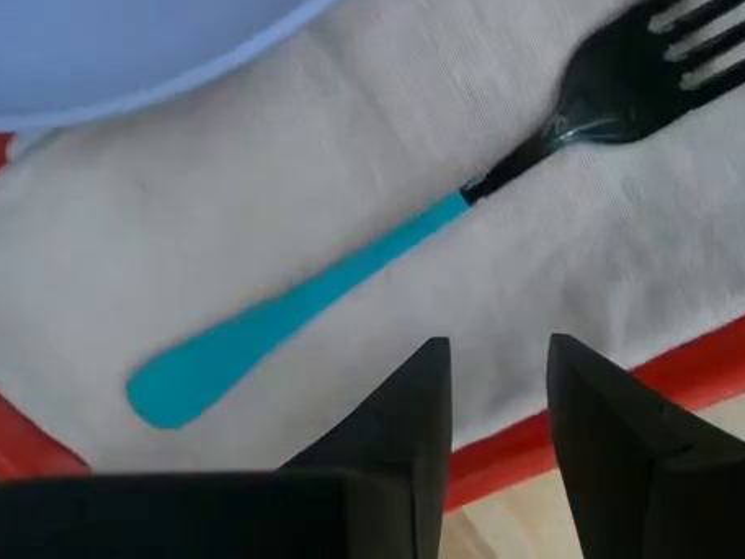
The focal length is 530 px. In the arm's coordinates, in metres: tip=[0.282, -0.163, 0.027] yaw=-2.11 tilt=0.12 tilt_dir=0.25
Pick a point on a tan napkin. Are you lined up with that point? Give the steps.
Tan napkin: pixel (732, 183)
Spot straight below the gripper: (497, 316)
Error right in the picture: about 0.052 m
Error up in the picture: about 0.034 m
Picture right, in the arm's axes = (cos(yaw), sin(yaw)) = (cos(-2.11), sin(-2.11)) = (-0.513, -0.858)
Picture up, in the arm's axes = (-sin(yaw), cos(yaw)) = (0.858, -0.513)
Move = error right * picture right + error up * picture up = 0.052 * (-0.513, -0.858) + 0.034 * (0.858, -0.513) = (0.002, -0.062) m
New position = tip + move = (0.282, -0.163) + (0.002, -0.062) = (0.284, -0.225) m
Length of the move = sqrt(0.002^2 + (-0.062)^2) = 0.062 m
Lined up (within 0.02 m)? 0.062 >= 0.02, so no
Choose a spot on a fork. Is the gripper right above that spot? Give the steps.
Fork: pixel (306, 304)
Spot straight below the gripper: (497, 316)
Error right in the picture: about -0.049 m
Error up in the picture: about 0.001 m
Picture right, in the arm's axes = (cos(yaw), sin(yaw)) = (cos(-2.11), sin(-2.11)) = (-0.513, -0.858)
Picture up, in the arm's axes = (-sin(yaw), cos(yaw)) = (0.858, -0.513)
Move = error right * picture right + error up * picture up = -0.049 * (-0.513, -0.858) + 0.001 * (0.858, -0.513) = (0.026, 0.042) m
New position = tip + move = (0.282, -0.163) + (0.026, 0.042) = (0.308, -0.121) m
Length of the move = sqrt(0.026^2 + 0.042^2) = 0.049 m
Lined up (within 0.02 m)? 0.049 >= 0.02, so no
